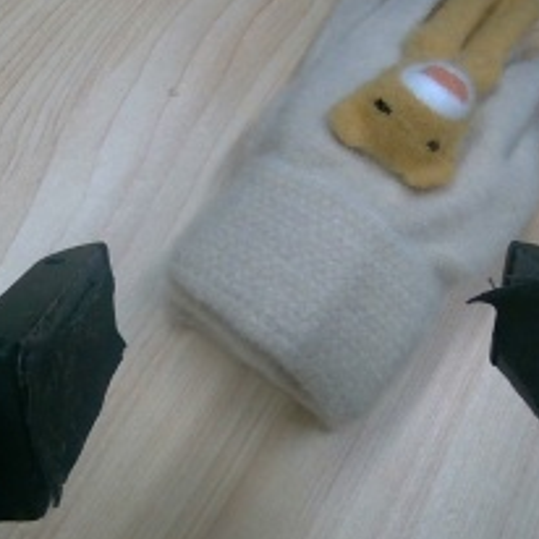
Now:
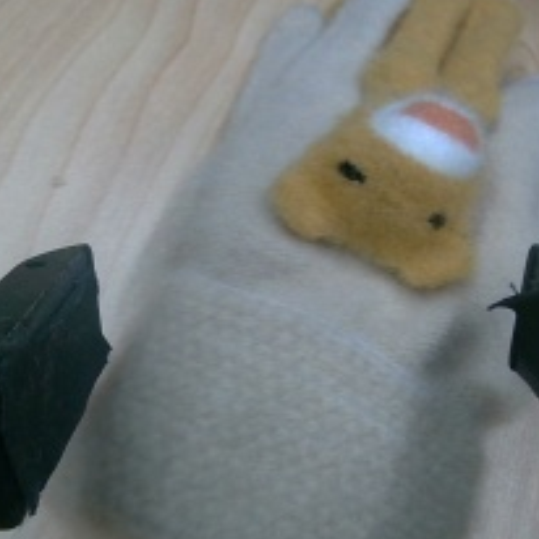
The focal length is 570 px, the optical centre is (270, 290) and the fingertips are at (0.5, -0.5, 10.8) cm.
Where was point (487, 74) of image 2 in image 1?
[497, 53]
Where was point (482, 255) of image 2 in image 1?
[461, 174]
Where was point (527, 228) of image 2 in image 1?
[498, 165]
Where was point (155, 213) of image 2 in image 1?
[241, 123]
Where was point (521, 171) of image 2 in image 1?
[503, 125]
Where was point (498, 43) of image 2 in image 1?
[514, 29]
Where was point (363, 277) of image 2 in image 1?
[380, 176]
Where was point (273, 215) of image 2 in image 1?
[328, 128]
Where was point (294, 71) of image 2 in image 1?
[356, 32]
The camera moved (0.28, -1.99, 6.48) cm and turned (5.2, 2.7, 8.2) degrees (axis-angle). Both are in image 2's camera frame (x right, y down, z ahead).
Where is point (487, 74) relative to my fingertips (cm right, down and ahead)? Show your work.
Same point in image 1: (497, 53)
Lens distortion: small
Corrected for the turn = (497, 53) rotated by (-5.2, -2.7, -8.2) degrees = (429, 88)
Shift in x = 429 − 487 = -58 px
Pixels from centre = 429 − 270 = 159 px
Depth = (focal length × move right − pixels from centre × move ahead) ÷ shift = (570 × 0.28 − 159 × 6.48) ÷ (-58) = (159.6 − 1030.32) ÷ (-58) = -870.72 ÷ (-58) = 15.0 cm
Right of the camera = (x − centre x) × depth ÷ focal length = (487 − 270) × 15.0 ÷ 570 = 5.7 cm
Down from the camera = (y − centre y) × depth ÷ focal length = (74 − 290) × 15.0 ÷ 570 = -5.7 cm
From the fingertips = (right, down, depth) − fingertips = (5.7, -5.7, 15.0) − (0.5, -0.5, 10.8) = (5.2, -5.2, 4.2) cm
Between the fingers? no
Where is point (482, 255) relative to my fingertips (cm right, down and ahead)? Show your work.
Same point in image 1: (461, 174)
Lens distortion: small
Corrected for the turn = (461, 174) rotated by (-5.2, -2.7, -8.2) degrees = (415, 205)
Shift in x = 415 − 482 = -67 px
Pixels from centre = 415 − 270 = 145 px
Depth = (focal length × move right − pixels from centre × move ahead) ÷ shift = (570 × 0.28 − 145 × 6.48) ÷ (-67) = (159.6 − 939.6) ÷ (-67) = -780 ÷ (-67) = 11.6 cm
Right of the camera = (x − centre x) × depth ÷ focal length = (482 − 270) × 11.6 ÷ 570 = 4.3 cm
Down from the camera = (y − centre y) × depth ÷ focal length = (255 − 290) × 11.6 ÷ 570 = -0.7 cm
From the fingertips = (right, down, depth) − fingertips = (4.3, -0.7, 11.6) − (0.5, -0.5, 10.8) = (3.8, -0.2, 0.8) cm
Between the fingers? maybe
